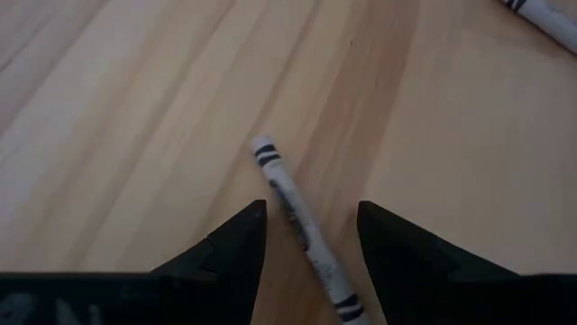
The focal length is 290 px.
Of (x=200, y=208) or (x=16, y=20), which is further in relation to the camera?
(x=16, y=20)

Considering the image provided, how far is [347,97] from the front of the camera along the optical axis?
12.3 cm

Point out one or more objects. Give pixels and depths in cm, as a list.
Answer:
- grey-silver crayon (297, 225): 10.7 cm

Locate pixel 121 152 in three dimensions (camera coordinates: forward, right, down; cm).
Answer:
(11.5, -6.7, -0.5)

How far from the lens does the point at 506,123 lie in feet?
0.397

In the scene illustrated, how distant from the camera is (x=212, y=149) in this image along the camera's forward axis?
0.115 m

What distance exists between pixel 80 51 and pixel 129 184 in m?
0.068

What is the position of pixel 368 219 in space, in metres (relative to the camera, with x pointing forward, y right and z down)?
(0.095, 0.025, 0.018)

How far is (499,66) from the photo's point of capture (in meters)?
0.129

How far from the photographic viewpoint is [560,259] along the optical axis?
4.17 inches

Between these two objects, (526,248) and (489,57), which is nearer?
(526,248)

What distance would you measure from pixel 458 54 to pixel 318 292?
119 mm

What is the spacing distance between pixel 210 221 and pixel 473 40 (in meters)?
0.140

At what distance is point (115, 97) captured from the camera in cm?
12.1

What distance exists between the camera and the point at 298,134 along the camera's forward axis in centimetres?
11.8

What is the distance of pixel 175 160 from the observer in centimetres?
11.4
